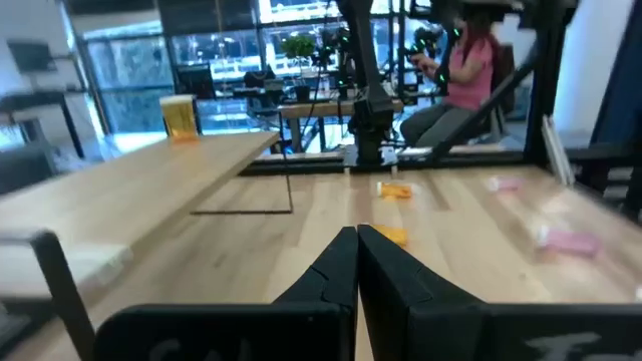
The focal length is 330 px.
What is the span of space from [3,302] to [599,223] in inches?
25.28

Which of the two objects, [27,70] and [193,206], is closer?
[193,206]

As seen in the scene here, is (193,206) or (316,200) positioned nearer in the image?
(193,206)

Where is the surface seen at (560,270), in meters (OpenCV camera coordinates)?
(0.277, 0.102, 0.377)

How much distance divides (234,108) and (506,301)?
4.39 m

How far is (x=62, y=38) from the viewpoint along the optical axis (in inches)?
148.49

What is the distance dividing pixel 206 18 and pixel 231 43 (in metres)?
0.41

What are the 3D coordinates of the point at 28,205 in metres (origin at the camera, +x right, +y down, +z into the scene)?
(-0.256, 0.018, 0.278)

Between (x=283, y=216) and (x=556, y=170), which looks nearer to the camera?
(x=283, y=216)

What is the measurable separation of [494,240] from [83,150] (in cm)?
468.3

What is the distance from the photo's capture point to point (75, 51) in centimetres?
379.6

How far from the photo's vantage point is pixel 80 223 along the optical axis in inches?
9.26

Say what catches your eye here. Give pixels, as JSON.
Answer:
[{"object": "person", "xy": [470, 70]}]

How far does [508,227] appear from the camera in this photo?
1.576ft

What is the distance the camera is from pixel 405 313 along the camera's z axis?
0.192 ft

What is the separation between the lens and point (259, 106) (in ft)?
14.23

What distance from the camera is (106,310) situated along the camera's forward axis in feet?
1.20

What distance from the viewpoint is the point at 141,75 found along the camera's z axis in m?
4.18
